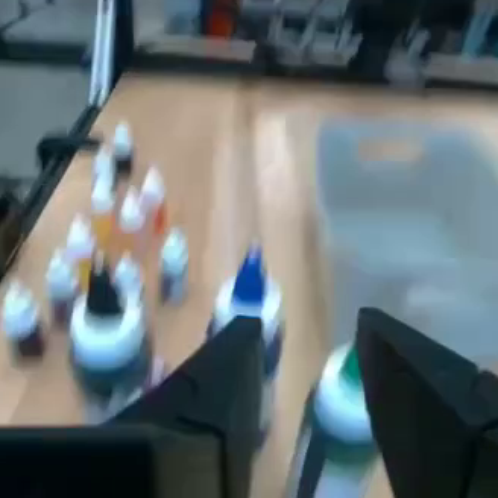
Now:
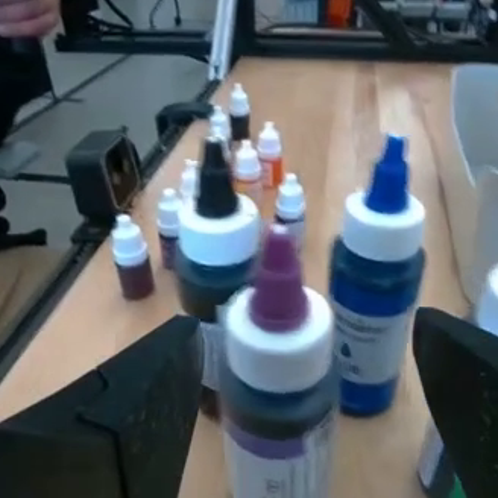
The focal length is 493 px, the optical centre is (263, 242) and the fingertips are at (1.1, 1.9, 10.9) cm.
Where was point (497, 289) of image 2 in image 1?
[326, 382]
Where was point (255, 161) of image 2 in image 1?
[139, 214]
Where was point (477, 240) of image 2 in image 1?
[333, 292]
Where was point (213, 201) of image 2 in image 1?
[98, 310]
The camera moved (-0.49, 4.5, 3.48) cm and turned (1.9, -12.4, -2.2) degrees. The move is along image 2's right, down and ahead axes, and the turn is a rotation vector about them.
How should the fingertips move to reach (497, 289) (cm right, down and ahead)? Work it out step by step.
Same point in image 1: (326, 382)
Lens distortion: small
Without the rotation = (326, 382) rotated by (-1.9, 12.4, 2.2) degrees = (434, 412)
Parallax in y = 412 - 289 = 123 px
Pixels from centre = 412 - 242 = 170 px
Depth = (focal length * move down - pixels from centre * move ahead) / parallax = (493 * 4.5 - 170 * 3.48) / 123 = (2218.5 - 591.6) / 123 = 1626.9 / 123 = 13.2 cm
Right of the camera = (x - centre x) * depth / focal length = (497 - 263) * 13.2 / 493 = 6.3 cm
Down from the camera = (y - centre y) * depth / focal length = (289 - 242) * 13.2 / 493 = 1.3 cm
From the fingertips = (right, down, depth) - fingertips = (6.3, 1.3, 13.2) - (1.1, 1.9, 10.9) = (5.2, -0.6, 2.3) cm
Between the fingers? no
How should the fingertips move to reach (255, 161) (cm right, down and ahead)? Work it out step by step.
Same point in image 1: (139, 214)
Lens distortion: small
Without the rotation = (139, 214) rotated by (-1.9, 12.4, 2.2) degrees = (249, 228)
Parallax in y = 228 - 161 = 67 px
Pixels from centre = 228 - 242 = -14 px
Depth = (focal length * move down - pixels from centre * move ahead) / parallax = (493 * 4.5 - (-14) * 3.48) / 67 = (2218.5 - (-48.72)) / 67 = 2267.22 / 67 = 33.8 cm
Right of the camera = (x - centre x) * depth / focal length = (255 - 263) * 33.8 / 493 = -0.5 cm
Down from the camera = (y - centre y) * depth / focal length = (161 - 242) * 33.8 / 493 = -5.6 cm
From the fingertips = (right, down, depth) - fingertips = (-0.5, -5.6, 33.8) - (1.1, 1.9, 10.9) = (-1.6, -7.5, 22.9) cm
Between the fingers? no
